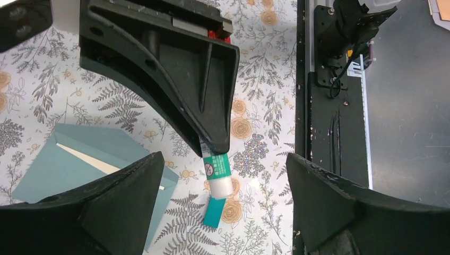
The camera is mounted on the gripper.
What's the remaining forward stroke to the envelope?
1: 13.0 centimetres
2: 6.4 centimetres
3: 26.5 centimetres
4: 54.0 centimetres
1
Report fingertip-to-glue stick range.
1: 2.3 centimetres
2: 3.8 centimetres
1
How far does the envelope sit to either side of the jaws?
1: 22.7 centimetres to the right
2: 22.7 centimetres to the left
2
